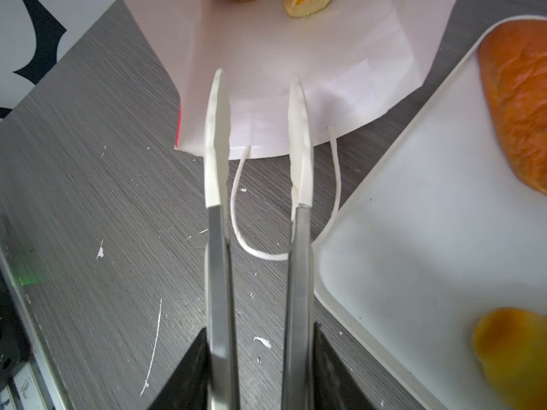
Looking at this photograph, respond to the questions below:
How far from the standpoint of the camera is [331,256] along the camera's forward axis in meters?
0.205

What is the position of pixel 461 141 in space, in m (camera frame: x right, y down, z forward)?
(0.165, -0.052, 0.212)

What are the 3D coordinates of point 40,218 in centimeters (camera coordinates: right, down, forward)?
(-30.4, 1.6, 28.4)

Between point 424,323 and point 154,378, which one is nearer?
point 424,323

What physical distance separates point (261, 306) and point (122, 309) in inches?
5.82

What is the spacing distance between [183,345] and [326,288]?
0.461 feet

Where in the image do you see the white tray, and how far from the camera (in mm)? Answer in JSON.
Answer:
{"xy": [427, 231], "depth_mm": 197}

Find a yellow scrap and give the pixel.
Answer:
[306,6]

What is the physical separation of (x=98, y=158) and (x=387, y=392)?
38.6 cm

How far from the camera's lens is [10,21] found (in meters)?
0.349

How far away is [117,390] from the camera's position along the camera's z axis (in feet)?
0.687

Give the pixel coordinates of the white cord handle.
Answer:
(260,254)

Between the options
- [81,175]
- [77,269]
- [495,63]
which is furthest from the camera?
[81,175]

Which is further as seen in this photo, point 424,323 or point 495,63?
point 495,63

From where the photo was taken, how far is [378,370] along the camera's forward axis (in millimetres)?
180

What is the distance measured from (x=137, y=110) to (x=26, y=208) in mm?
194

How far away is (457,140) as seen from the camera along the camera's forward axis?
8.38 inches

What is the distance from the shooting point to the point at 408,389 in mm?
166

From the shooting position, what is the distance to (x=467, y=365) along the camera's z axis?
0.170 meters

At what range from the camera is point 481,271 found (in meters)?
0.184
